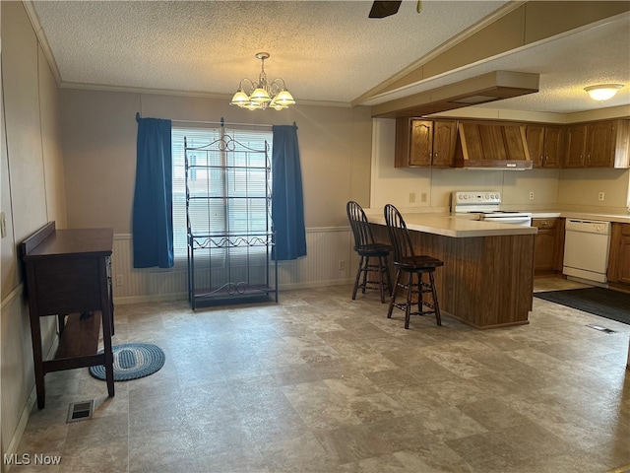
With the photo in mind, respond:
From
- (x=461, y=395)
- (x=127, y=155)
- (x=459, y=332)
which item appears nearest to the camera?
(x=461, y=395)

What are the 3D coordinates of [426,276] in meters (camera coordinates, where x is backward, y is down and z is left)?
(-4.70, 0.41, -1.16)

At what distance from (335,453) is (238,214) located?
3.32 m

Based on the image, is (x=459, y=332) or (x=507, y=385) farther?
(x=459, y=332)

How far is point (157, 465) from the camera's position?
2055mm

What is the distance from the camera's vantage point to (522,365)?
3.20m

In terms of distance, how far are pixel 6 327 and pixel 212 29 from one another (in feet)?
7.29

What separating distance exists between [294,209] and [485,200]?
107 inches

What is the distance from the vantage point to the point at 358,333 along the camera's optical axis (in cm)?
384

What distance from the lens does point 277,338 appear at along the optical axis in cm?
371

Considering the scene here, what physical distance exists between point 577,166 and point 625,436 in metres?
4.77

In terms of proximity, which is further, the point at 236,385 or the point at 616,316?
the point at 616,316

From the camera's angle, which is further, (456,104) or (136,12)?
(456,104)

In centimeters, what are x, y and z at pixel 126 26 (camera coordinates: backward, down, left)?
(-307, -142, 128)

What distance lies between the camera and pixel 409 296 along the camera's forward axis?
3936mm

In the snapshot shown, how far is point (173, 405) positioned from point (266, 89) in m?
2.51

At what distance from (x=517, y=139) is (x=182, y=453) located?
5.58 m

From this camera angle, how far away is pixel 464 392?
278 centimetres

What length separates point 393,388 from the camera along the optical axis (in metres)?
2.83

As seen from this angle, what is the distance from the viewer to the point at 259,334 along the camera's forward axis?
12.5 feet

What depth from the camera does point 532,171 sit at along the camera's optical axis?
6523mm

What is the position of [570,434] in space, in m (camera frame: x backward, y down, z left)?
(-2.33, 1.02, -1.31)

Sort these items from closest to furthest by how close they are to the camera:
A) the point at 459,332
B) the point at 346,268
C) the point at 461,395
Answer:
the point at 461,395 < the point at 459,332 < the point at 346,268
